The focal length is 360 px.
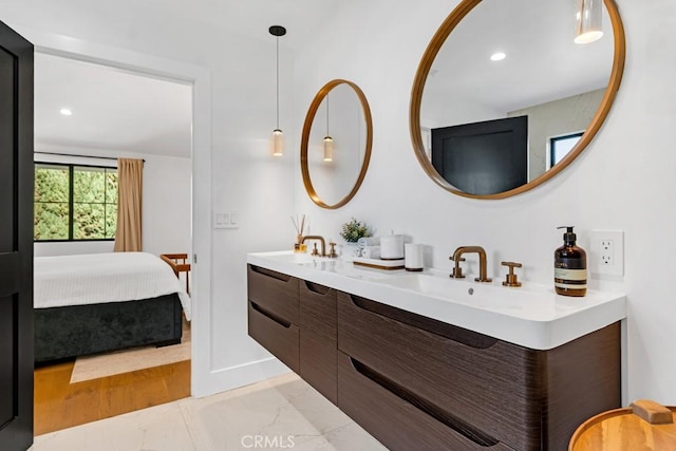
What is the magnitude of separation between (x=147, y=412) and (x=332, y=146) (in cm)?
200

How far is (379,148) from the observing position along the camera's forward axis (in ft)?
6.48

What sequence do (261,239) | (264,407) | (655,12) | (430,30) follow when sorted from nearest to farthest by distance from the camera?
(655,12), (430,30), (264,407), (261,239)

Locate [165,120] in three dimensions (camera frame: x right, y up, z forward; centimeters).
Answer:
(-214, 129, 449)

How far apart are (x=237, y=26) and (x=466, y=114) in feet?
5.70

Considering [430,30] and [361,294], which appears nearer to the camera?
[361,294]

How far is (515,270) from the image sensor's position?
1337 mm

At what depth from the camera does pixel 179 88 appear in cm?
345

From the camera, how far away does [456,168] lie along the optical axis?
1.56 meters

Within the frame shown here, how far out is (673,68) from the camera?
3.20 feet

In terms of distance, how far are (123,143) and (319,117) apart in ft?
14.6

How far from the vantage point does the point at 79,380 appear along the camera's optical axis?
2.67 m

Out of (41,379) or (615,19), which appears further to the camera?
(41,379)

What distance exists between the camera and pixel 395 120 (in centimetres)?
187

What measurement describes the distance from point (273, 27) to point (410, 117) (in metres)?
1.33

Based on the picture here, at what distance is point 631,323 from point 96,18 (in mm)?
2865

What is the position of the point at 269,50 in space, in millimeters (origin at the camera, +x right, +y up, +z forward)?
(-497, 1279, 2650)

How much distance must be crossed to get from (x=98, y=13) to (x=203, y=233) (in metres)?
1.40

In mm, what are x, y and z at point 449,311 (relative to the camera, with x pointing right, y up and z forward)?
(301, -231, 982)

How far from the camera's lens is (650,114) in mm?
1017

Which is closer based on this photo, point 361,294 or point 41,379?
point 361,294

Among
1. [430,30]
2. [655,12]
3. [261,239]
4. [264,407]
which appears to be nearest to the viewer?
[655,12]

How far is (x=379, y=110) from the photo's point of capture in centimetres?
198
